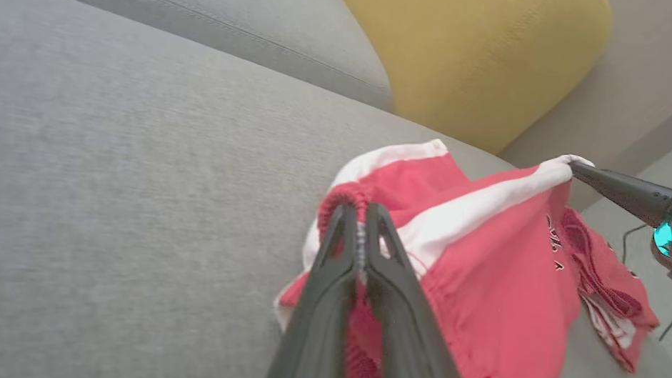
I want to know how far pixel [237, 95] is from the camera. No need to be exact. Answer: Roughly 0.25 meters.
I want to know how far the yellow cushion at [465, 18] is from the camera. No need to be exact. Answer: Roughly 0.58 meters.
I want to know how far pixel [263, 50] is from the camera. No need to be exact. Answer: Roughly 0.46 meters.
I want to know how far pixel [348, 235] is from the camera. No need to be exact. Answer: Roughly 0.09 meters.
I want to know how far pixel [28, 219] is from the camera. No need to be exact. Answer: Roughly 0.13 meters.
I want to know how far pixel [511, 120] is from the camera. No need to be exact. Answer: Roughly 0.70 meters.
